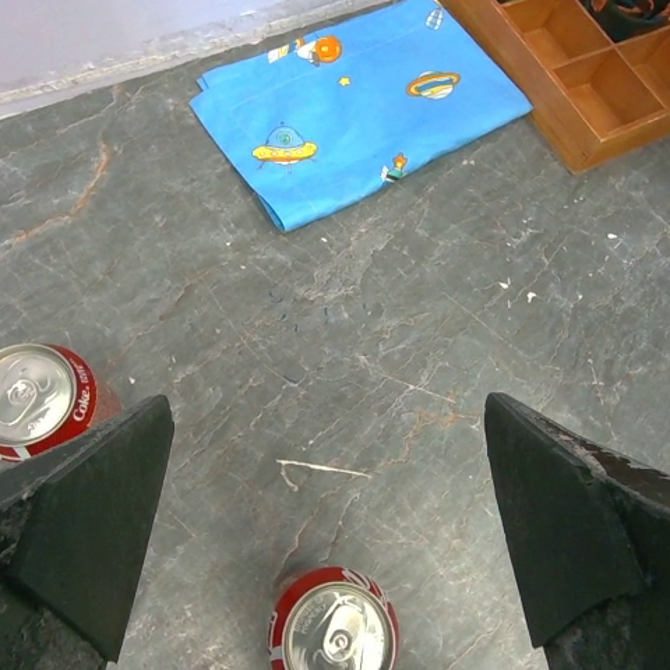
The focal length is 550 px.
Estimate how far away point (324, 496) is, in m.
0.385
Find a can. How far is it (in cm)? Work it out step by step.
Pixel: (332, 621)
Edges: (271, 618), (395, 618)
Size in the image = 395 − 271 = 124 px
Actual size ≈ 6.0 cm
Distance from the camera = focal length × actual size / size in the image = 550 × 6.0 / 124 = 26.6 cm
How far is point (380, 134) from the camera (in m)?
0.493
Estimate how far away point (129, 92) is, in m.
0.488
